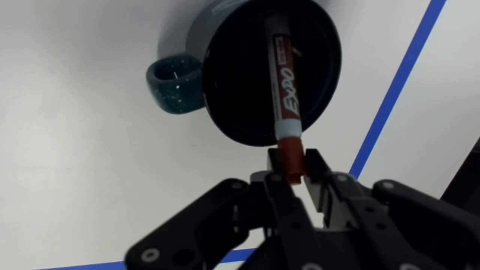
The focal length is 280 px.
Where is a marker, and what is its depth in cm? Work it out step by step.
Pixel: (280, 50)
Opposite edges: (273, 100), (297, 98)
Apparent span = √((297 − 273)² + (100 − 98)²) = 24 px
True span ≈ 1.6 cm
Distance from the camera = focal length × true span / apparent span = 280 × 1.6 / 24 = 18.7 cm
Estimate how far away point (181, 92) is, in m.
0.182
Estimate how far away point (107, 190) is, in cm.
27.8
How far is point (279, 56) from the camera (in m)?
0.182
